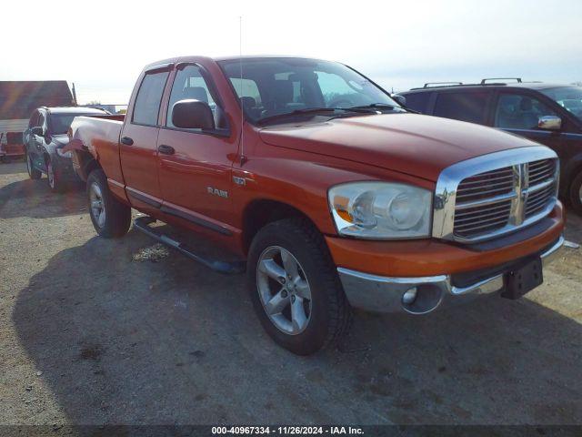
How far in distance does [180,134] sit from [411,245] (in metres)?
2.20

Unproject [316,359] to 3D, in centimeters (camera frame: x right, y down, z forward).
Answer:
(16, 89, 301)

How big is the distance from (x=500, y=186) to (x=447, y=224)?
465 millimetres

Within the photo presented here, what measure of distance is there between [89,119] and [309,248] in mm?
4174

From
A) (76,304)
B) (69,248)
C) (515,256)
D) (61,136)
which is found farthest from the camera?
(61,136)

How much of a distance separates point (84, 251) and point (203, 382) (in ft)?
10.5

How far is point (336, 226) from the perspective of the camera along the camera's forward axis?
8.21ft

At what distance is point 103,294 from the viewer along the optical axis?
13.6 feet

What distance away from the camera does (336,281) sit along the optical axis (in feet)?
8.79

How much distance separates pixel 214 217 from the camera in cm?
355

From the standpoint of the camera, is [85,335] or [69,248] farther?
[69,248]

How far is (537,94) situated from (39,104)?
1649cm

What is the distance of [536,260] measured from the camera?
9.01 ft

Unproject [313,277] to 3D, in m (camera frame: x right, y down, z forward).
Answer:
(0.13, 0.33, 2.68)

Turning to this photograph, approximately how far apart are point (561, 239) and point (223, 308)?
2479mm

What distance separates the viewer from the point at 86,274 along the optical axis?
183 inches

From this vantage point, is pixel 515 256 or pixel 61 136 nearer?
pixel 515 256

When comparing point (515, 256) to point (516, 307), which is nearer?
point (515, 256)

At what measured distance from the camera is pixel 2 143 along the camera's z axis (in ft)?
52.5

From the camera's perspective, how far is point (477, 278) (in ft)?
8.16

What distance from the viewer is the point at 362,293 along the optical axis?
8.04ft

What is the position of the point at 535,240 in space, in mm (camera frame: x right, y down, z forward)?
(1404, 128, 2727)

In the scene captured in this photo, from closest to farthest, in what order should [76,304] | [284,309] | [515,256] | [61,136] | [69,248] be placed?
[515,256]
[284,309]
[76,304]
[69,248]
[61,136]
